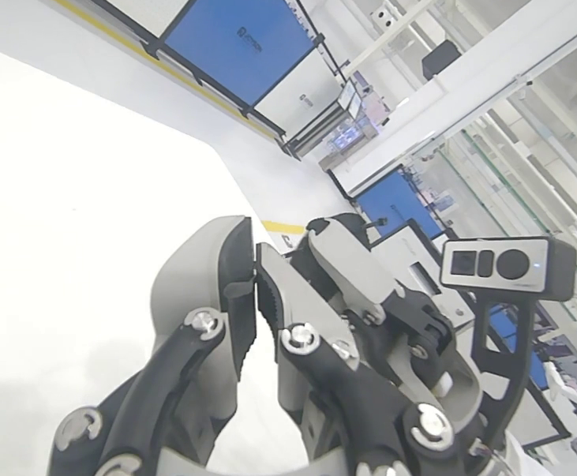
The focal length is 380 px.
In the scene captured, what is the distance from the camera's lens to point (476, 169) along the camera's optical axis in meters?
4.911

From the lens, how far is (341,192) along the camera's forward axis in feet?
13.635

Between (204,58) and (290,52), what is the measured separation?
2.498 feet

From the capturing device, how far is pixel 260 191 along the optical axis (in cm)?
255.3

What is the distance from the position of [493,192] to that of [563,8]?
2483 millimetres

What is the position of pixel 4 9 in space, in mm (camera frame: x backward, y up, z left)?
(-1330, 929, 1148)

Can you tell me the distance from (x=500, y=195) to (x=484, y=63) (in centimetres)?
224.7

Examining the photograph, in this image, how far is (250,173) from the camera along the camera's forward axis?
2585mm

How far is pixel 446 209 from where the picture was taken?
480.3cm

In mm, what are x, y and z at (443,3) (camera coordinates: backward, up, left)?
(-4397, 2735, -1793)

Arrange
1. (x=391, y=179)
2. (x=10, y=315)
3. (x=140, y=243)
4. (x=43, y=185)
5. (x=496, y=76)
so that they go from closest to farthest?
(x=10, y=315) < (x=43, y=185) < (x=140, y=243) < (x=496, y=76) < (x=391, y=179)

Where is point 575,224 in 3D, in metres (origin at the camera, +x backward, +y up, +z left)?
(-4.641, 0.166, -3.420)

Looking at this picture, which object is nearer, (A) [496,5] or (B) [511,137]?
(A) [496,5]

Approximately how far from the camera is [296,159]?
12.865ft

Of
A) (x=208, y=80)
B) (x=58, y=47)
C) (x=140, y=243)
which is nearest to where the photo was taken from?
(x=140, y=243)

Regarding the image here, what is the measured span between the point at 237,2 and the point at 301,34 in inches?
26.26

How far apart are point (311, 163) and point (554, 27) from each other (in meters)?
2.264

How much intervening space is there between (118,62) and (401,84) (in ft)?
12.415

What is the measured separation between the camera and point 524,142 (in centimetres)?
474.7

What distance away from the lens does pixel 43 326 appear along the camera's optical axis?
0.251m

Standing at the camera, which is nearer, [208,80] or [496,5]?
[208,80]

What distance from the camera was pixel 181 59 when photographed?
2.422 metres
